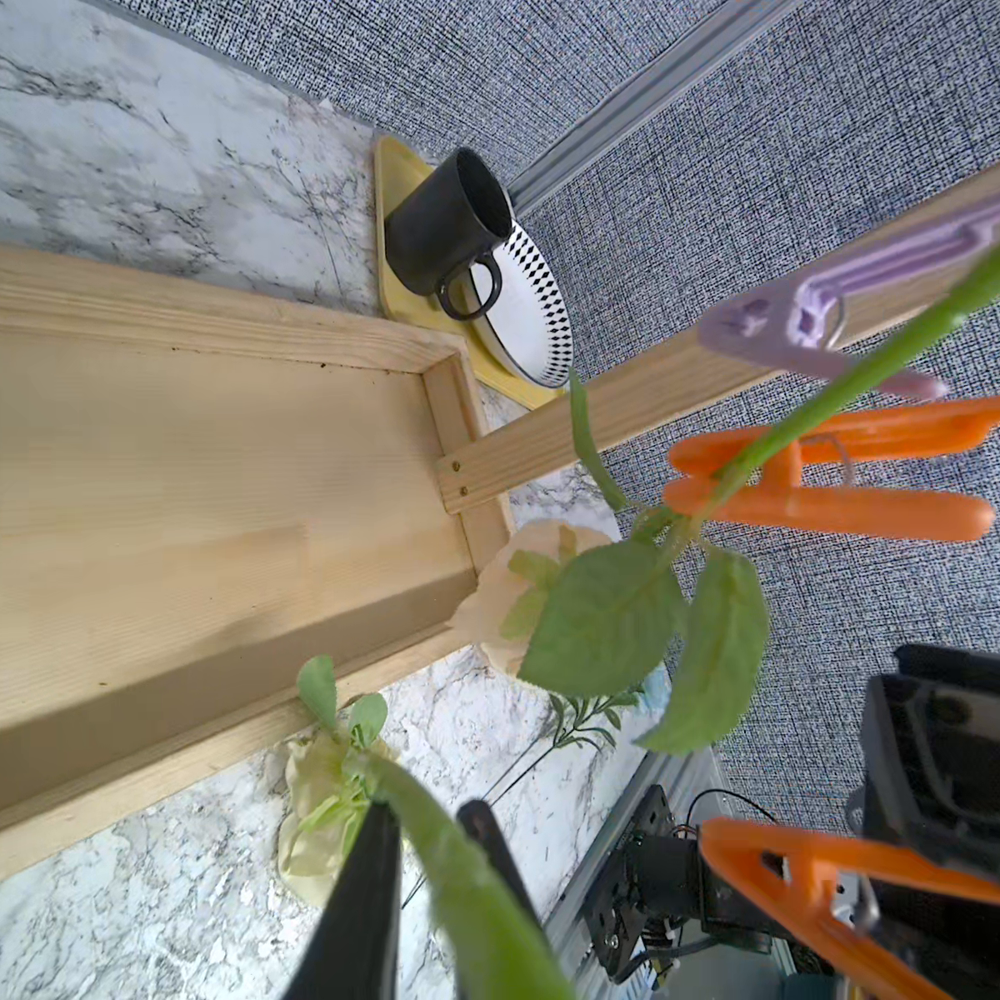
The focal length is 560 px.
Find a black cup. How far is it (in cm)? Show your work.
Location: (449, 223)
Endpoints: (409, 289), (507, 196)
Size in pixels = √((507 - 409)² + (289 - 196)²) = 135 px
Physical size ≈ 11.9 cm
Depth = focal length × physical size / size in pixels = 560 × 11.9 / 135 = 49.4 cm
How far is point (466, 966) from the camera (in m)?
0.066
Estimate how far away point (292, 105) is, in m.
0.479
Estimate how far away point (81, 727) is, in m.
0.261
